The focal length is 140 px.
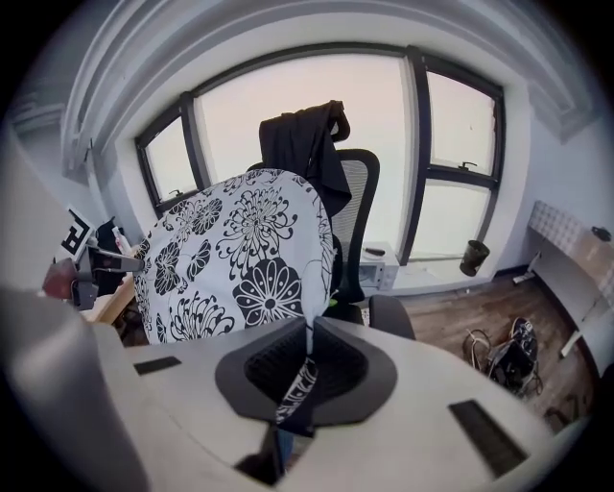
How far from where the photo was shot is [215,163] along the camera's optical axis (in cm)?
92.9

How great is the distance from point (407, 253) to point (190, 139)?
1918 millimetres

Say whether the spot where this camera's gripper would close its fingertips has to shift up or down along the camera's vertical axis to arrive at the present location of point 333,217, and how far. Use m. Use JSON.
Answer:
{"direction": "up", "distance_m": 0.133}

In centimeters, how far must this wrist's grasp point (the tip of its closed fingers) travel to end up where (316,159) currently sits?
38.4

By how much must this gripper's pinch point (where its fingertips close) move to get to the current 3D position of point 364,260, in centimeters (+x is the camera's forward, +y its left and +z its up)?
(74.6, -34.5, -3.6)

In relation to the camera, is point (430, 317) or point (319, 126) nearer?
point (319, 126)

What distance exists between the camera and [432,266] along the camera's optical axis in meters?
0.954

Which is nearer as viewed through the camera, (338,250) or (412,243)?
(338,250)

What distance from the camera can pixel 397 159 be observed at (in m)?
0.764

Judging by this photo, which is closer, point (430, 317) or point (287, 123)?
point (287, 123)

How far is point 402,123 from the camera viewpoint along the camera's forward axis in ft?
2.082

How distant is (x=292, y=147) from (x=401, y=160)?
0.805 m

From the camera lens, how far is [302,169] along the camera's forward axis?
0.367m

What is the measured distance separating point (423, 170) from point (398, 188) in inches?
8.06

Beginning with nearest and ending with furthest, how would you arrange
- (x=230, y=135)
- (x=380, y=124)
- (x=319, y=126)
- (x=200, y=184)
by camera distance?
(x=319, y=126) < (x=380, y=124) < (x=230, y=135) < (x=200, y=184)

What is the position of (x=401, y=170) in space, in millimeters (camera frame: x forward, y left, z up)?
(794, -609, 499)

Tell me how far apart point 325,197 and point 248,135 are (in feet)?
2.861

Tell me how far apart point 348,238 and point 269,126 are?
43.2cm

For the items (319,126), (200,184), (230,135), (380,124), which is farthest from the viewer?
(200,184)

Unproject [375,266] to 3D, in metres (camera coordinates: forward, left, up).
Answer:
(0.857, -0.419, -0.127)

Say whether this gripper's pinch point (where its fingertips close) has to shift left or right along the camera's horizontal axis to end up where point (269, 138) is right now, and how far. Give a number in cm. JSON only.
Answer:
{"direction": "left", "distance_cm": 11.5}

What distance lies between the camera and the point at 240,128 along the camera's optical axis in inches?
30.47

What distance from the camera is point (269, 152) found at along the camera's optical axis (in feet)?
1.229

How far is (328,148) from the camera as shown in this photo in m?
0.338

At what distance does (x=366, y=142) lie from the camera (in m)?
0.743

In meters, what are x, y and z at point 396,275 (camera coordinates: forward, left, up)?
(0.933, -0.628, -0.207)

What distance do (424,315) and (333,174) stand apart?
3.266 feet
